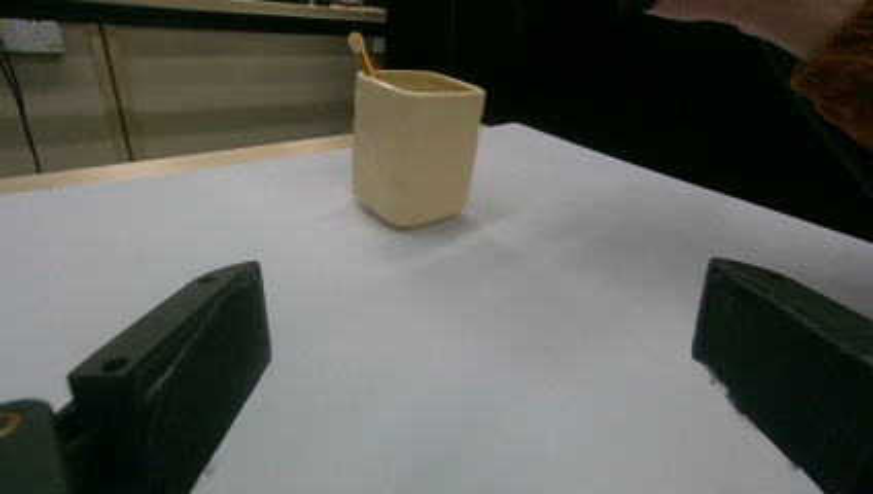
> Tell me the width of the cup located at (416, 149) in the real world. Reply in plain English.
Close to 9.9 centimeters.
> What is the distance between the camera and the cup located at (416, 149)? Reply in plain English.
About 32.6 centimeters from the camera.
